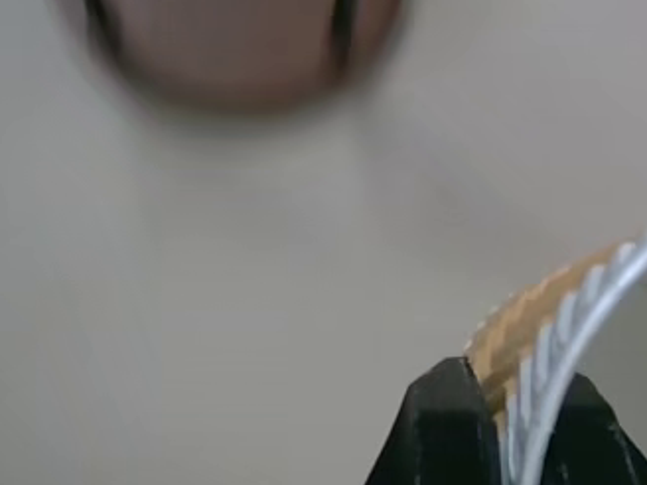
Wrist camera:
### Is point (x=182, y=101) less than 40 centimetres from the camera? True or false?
true

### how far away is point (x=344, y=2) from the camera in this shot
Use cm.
roughly 21.4 centimetres

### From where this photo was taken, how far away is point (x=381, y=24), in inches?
roughly 9.3 inches

